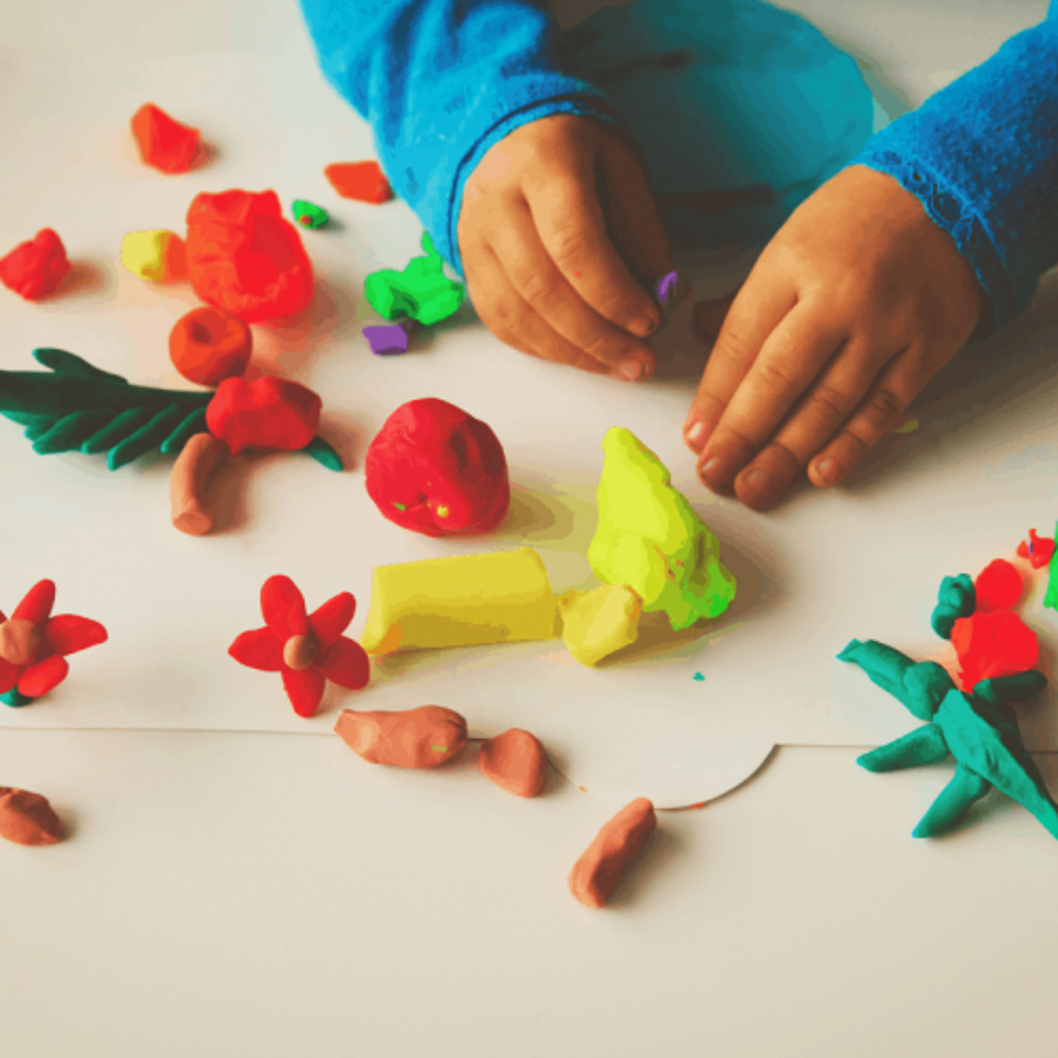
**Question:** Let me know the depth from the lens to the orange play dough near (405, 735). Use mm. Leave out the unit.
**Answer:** 322

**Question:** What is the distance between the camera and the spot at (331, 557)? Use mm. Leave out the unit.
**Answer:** 361

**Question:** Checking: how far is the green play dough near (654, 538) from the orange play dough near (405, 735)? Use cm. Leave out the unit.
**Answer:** 7.5

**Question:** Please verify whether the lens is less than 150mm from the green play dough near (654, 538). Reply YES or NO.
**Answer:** NO.

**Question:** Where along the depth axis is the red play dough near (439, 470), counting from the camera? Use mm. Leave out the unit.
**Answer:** 344

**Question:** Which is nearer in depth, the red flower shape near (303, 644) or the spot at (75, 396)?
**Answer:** red flower shape near (303, 644)

